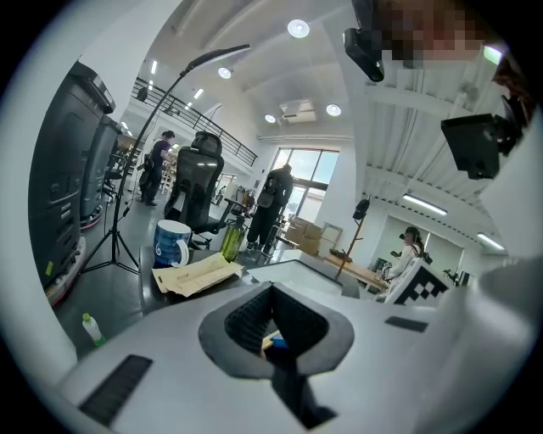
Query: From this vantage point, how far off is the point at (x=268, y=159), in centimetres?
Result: 652.0 centimetres.
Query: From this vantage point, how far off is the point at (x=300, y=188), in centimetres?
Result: 565.7 centimetres.
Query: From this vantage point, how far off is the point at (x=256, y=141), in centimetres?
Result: 680.0 centimetres.
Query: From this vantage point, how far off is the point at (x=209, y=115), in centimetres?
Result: 477.9 centimetres.
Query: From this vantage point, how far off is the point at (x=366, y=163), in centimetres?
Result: 210.2 centimetres.
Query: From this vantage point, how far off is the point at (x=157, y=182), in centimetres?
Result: 199.3 centimetres.
